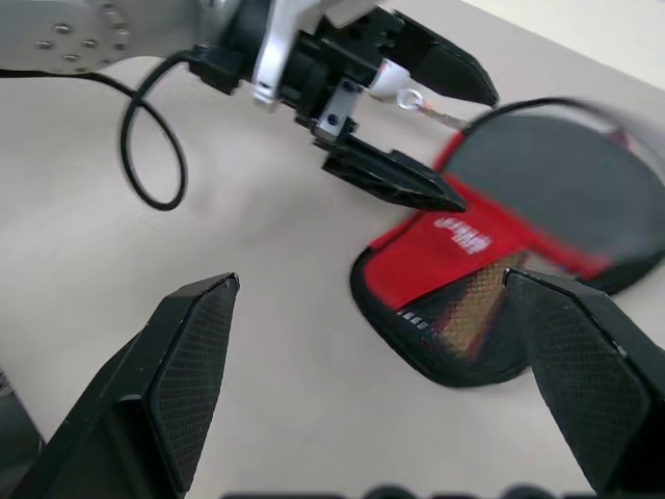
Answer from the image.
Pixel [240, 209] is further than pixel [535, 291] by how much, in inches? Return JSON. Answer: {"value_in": 8.5}
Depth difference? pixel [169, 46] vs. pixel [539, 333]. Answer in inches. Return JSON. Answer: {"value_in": 4.5}
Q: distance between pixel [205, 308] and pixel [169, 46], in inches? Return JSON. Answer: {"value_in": 6.9}
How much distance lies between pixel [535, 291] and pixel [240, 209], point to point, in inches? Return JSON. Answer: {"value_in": 9.7}
